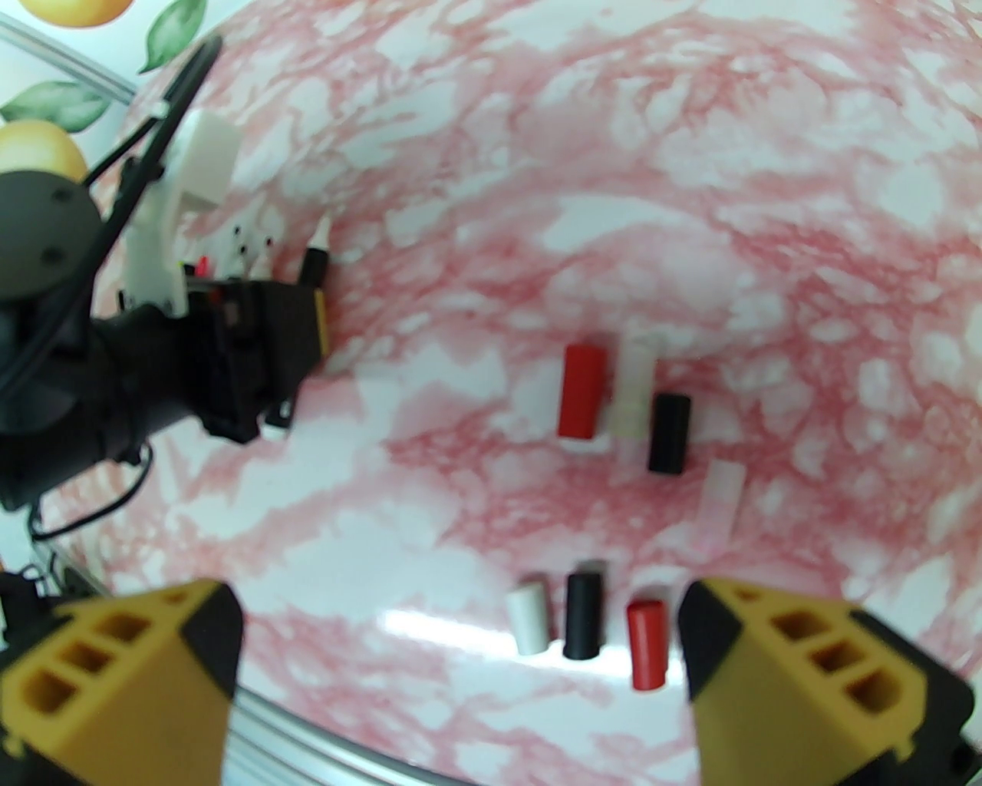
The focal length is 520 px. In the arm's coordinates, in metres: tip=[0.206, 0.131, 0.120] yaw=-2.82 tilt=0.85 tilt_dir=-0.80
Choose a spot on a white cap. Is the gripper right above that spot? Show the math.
White cap: at (528, 620)
Where the gripper would land: (600, 558)
Gap right in the image ~ -0.028 m
Gap up in the image ~ -0.026 m
Image right, in the arm's axes = (cos(yaw), sin(yaw)) = (cos(-2.82), sin(-2.82)) = (-0.949, -0.316)
Image up, in the arm's axes = (-sin(yaw), cos(yaw)) = (0.316, -0.949)
Move = gap right * image right + gap up * image up = -0.028 * (-0.949, -0.316) + (-0.026) * (0.316, -0.949) = (0.018, 0.034) m
New position = tip + move = (0.206, 0.131) + (0.018, 0.034) = (0.224, 0.165) m
Distance to move = sqrt(0.018**2 + 0.034**2) = 0.038 m
Lined up (within 0.02 m)? 0.038 >= 0.02, so no
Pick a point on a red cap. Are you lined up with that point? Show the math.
Red cap: at (579, 391)
Where the gripper would land: (600, 558)
Gap right in the image ~ -0.003 m
Gap up in the image ~ 0.068 m
Image right, in the arm's axes = (cos(yaw), sin(yaw)) = (cos(-2.82), sin(-2.82)) = (-0.949, -0.316)
Image up, in the arm's axes = (-sin(yaw), cos(yaw)) = (0.316, -0.949)
Move = gap right * image right + gap up * image up = -0.003 * (-0.949, -0.316) + 0.068 * (0.316, -0.949) = (0.024, -0.064) m
New position = tip + move = (0.206, 0.131) + (0.024, -0.064) = (0.230, 0.067) m
Distance to move = sqrt(0.024**2 + (-0.064)**2) = 0.068 m
Lined up (within 0.02 m)? 0.068 >= 0.02, so no
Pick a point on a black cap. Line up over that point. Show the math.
Black cap: at (668, 434)
Where the gripper would land: (600, 558)
Gap right in the image ~ 0.032 m
Gap up in the image ~ 0.047 m
Image right, in the arm's axes = (cos(yaw), sin(yaw)) = (cos(-2.82), sin(-2.82)) = (-0.949, -0.316)
Image up, in the arm's axes = (-sin(yaw), cos(yaw)) = (0.316, -0.949)
Move = gap right * image right + gap up * image up = 0.032 * (-0.949, -0.316) + 0.047 * (0.316, -0.949) = (-0.016, -0.055) m
New position = tip + move = (0.206, 0.131) + (-0.016, -0.055) = (0.190, 0.076) m
Distance to move = sqrt((-0.016)**2 + (-0.055)**2) = 0.057 m
Lined up before moving (within 0.02 m)? 0.057 >= 0.02, so no
